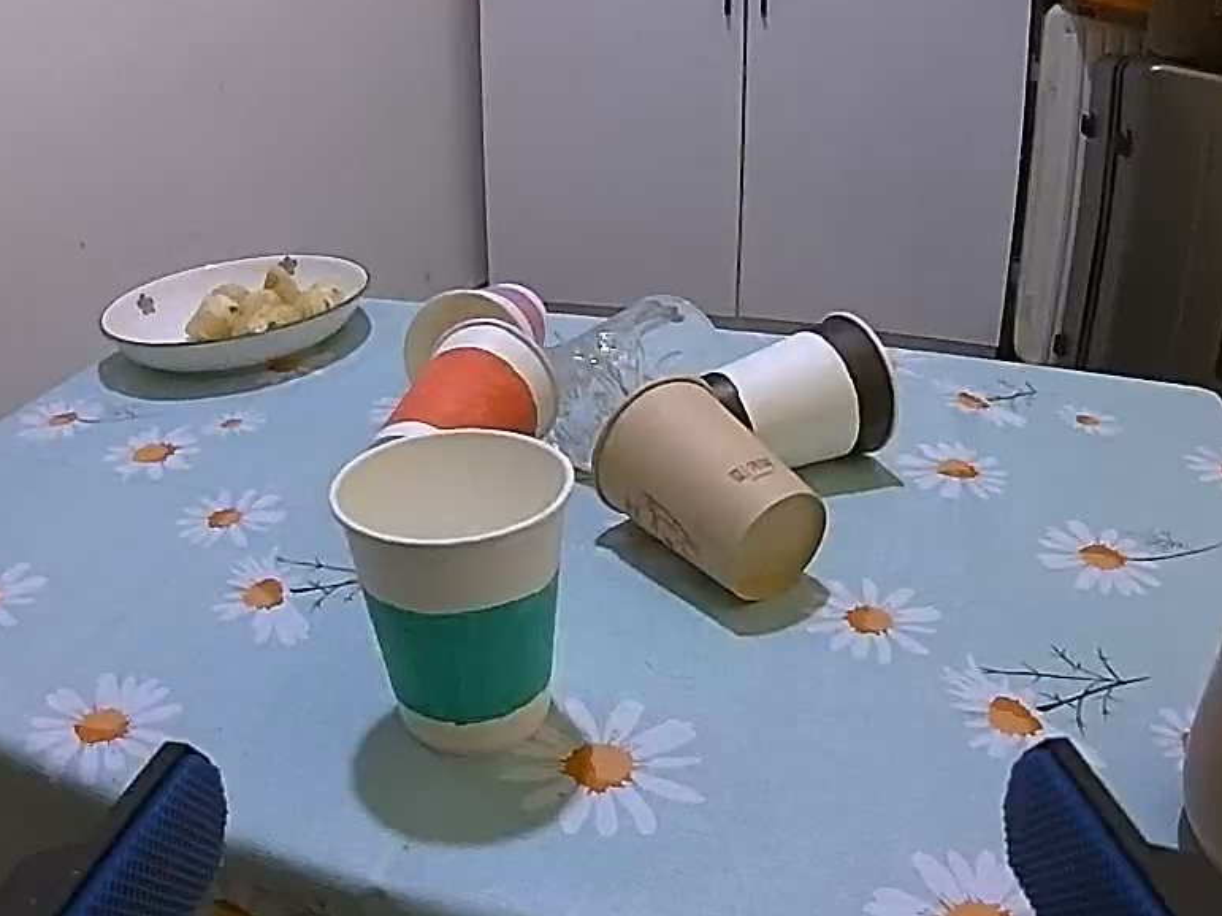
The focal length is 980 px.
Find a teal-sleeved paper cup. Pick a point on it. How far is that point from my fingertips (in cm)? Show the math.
Where the fingertips would meet: pixel (615, 756), depth ≈ 12.9 cm
Teal-sleeved paper cup: pixel (465, 647), depth ≈ 29.0 cm
Ahead = object depth − fingertip depth = 29.0 − 12.9 = 16.1 cm
Right of the fingertips ≈ -4.4 cm
Down from the fingertips ≈ 1.2 cm
Straight-line distance = √(ahead² + right² + down²) = √(16.1² + (-4.4)² + 1.2²) = 16.7 cm
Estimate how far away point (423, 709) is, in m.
0.31
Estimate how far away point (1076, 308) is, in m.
1.33
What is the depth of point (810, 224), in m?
1.71
